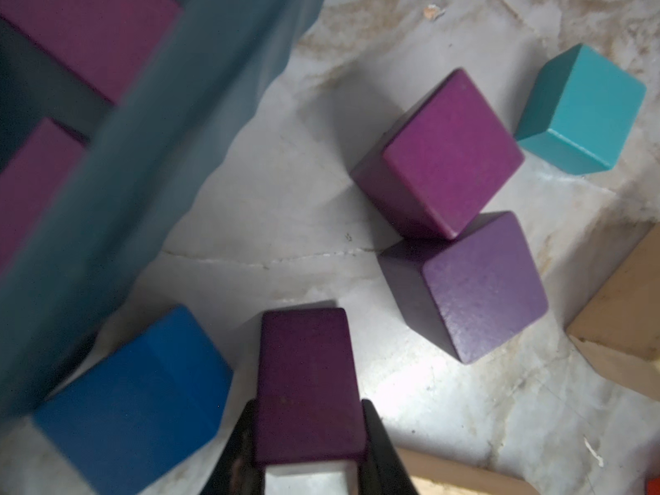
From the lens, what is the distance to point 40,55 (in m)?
0.075

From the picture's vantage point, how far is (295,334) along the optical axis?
0.280 feet

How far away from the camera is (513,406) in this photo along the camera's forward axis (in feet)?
0.378

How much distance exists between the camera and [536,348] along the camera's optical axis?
11.6 cm

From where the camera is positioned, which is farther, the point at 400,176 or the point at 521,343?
the point at 521,343

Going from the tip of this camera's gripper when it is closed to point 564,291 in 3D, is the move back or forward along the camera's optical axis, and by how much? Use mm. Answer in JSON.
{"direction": "forward", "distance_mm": 23}

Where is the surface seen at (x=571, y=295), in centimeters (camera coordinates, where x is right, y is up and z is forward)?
(9.7, -1.8, 11.7)

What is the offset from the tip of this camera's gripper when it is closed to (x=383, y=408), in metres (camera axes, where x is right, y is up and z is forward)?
(0.025, -0.002, 0.009)

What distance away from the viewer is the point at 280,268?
9.1cm

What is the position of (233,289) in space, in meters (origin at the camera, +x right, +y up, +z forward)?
(-0.031, -0.013, 0.087)

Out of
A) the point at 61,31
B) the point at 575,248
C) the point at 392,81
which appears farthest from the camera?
the point at 575,248

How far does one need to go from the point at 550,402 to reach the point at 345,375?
0.099 metres

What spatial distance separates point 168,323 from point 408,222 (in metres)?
0.074

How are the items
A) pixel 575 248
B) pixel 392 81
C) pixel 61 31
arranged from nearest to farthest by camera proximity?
pixel 61 31 → pixel 392 81 → pixel 575 248

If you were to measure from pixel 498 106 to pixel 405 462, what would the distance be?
4.89 inches

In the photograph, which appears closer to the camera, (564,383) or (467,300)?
(467,300)

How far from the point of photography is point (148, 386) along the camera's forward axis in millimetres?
65

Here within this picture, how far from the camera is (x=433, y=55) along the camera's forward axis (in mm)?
99

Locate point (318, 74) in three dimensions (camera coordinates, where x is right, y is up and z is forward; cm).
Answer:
(-0.4, 5.2, 9.0)

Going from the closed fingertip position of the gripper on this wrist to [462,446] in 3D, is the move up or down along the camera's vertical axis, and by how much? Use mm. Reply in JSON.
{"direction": "down", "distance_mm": 21}

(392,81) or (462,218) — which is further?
(392,81)

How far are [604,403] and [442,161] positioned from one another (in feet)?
0.438

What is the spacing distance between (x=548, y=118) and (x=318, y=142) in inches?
2.98

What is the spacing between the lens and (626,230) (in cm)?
12.2

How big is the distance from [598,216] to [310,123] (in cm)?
12.0

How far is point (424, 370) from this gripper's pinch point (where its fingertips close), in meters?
0.043

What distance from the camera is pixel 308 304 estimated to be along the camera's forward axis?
0.307 ft
